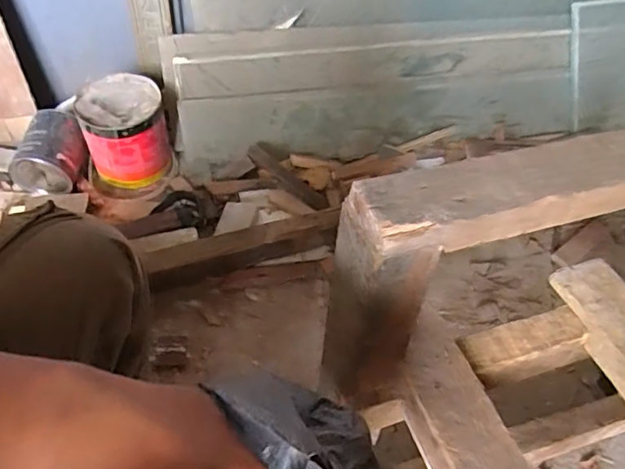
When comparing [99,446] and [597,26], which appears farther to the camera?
[597,26]

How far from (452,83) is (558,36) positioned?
28.0 centimetres

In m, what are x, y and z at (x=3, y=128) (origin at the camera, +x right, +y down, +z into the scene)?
(-0.602, -0.206, 1.049)

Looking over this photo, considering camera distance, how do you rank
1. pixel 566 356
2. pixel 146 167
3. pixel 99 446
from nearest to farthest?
1. pixel 99 446
2. pixel 566 356
3. pixel 146 167

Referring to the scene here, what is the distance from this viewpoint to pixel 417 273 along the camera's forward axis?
33.5 cm

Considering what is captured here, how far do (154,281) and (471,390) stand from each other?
57.9cm

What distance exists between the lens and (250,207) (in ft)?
3.358

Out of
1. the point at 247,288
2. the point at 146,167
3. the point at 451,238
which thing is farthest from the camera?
the point at 146,167

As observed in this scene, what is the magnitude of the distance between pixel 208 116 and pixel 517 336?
77.2cm

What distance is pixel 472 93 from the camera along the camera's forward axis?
116.0 cm

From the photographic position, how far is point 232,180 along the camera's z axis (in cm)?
104.1

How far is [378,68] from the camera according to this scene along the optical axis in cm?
111.3

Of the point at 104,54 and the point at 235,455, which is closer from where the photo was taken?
the point at 235,455

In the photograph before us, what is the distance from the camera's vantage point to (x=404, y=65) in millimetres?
1128

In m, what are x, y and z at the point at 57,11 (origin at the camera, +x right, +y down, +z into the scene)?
(-0.489, -0.428, 1.033)

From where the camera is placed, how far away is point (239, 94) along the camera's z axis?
1074 mm

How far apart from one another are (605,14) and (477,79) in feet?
1.081

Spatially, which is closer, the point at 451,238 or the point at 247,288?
the point at 451,238

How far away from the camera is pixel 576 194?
0.339 meters

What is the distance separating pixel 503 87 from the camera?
46.56 inches

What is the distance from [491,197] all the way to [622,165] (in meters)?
0.101

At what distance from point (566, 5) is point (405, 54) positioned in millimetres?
389

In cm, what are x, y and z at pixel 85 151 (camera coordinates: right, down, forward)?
(-43.8, -16.0, 103.8)
